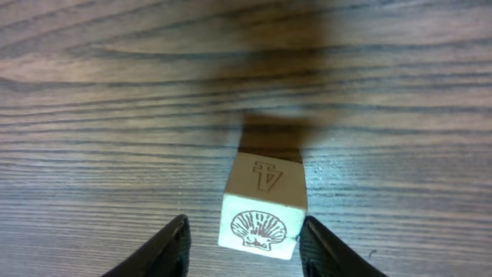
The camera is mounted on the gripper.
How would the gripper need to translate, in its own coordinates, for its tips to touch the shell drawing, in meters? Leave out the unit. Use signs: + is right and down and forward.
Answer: (+0.005, +0.000, +0.001)
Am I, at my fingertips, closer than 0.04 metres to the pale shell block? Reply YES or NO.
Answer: YES
